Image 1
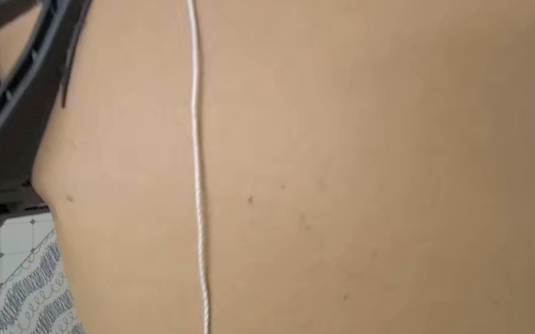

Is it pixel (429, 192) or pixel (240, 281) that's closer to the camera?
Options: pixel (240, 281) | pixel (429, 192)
pixel (429, 192)
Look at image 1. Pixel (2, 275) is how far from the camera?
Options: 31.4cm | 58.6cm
58.6cm
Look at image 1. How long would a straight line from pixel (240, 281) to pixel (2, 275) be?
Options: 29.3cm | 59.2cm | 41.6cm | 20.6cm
59.2cm
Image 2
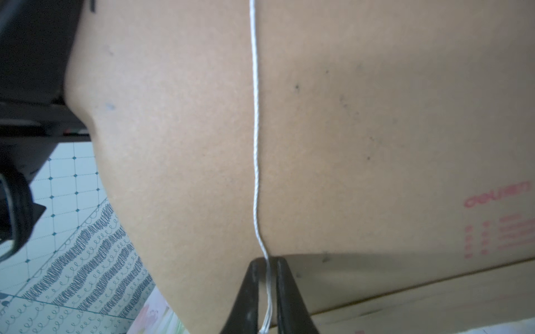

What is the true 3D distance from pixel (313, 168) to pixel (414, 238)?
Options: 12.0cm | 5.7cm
5.7cm
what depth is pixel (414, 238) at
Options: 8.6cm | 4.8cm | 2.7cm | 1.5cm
8.6cm
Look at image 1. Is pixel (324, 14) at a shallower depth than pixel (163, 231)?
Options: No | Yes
Yes
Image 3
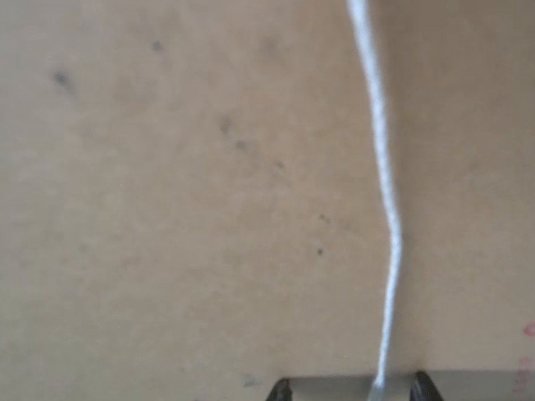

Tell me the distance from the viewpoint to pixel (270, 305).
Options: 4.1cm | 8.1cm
8.1cm
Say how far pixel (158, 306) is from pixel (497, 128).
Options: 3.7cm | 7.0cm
7.0cm
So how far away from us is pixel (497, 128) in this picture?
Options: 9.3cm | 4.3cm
4.3cm
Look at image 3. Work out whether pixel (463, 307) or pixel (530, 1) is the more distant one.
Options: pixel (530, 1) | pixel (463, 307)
pixel (463, 307)
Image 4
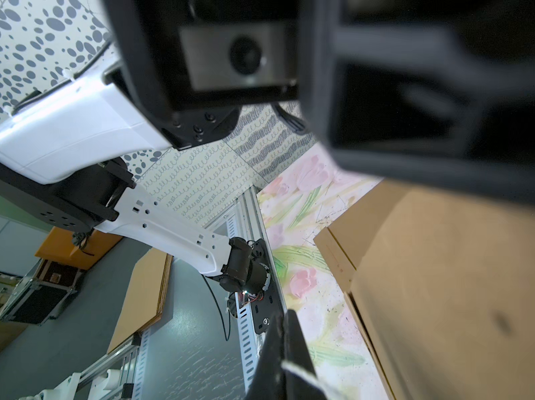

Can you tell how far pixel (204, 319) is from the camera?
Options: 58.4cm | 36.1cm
58.4cm
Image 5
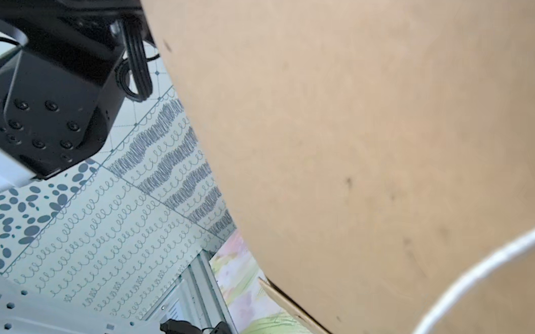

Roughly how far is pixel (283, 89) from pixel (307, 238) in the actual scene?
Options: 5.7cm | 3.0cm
5.7cm
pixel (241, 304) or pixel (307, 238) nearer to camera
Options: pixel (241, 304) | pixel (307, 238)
pixel (307, 238)
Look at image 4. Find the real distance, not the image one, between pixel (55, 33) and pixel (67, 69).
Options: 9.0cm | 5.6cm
5.6cm
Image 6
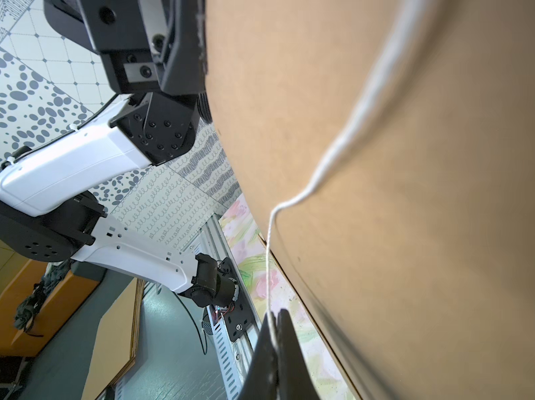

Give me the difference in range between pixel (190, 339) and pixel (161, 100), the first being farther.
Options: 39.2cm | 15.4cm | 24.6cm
39.2cm
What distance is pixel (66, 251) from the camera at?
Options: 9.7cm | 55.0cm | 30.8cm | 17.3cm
30.8cm
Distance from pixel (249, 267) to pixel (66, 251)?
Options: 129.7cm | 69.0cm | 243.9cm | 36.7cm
36.7cm
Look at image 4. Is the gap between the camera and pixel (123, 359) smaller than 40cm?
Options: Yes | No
No
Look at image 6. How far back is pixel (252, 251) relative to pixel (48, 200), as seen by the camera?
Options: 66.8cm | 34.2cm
34.2cm
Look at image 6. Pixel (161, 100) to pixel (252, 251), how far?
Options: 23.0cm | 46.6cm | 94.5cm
46.6cm
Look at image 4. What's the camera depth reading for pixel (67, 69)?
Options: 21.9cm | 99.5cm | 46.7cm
46.7cm
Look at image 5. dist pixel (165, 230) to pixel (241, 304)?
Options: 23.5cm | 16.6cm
23.5cm
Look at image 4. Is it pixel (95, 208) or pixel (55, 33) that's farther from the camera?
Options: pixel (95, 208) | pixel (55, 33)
pixel (55, 33)
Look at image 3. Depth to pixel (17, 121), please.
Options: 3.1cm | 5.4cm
5.4cm
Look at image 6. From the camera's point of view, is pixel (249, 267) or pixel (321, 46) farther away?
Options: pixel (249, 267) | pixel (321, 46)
pixel (249, 267)
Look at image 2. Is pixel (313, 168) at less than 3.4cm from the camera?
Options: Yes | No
No
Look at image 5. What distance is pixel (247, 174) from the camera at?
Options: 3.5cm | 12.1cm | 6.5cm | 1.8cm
12.1cm
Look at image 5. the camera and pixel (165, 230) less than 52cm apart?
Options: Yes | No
No
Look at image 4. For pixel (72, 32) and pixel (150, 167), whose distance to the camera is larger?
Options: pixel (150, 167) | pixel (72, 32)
pixel (150, 167)
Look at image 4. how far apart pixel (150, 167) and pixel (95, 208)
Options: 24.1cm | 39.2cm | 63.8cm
39.2cm
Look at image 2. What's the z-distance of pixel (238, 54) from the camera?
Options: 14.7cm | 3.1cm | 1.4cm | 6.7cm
6.7cm
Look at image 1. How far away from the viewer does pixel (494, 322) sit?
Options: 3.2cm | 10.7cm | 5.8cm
10.7cm
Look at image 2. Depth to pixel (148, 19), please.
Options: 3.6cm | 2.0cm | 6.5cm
6.5cm
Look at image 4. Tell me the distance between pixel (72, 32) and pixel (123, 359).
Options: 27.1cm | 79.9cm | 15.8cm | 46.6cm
79.9cm
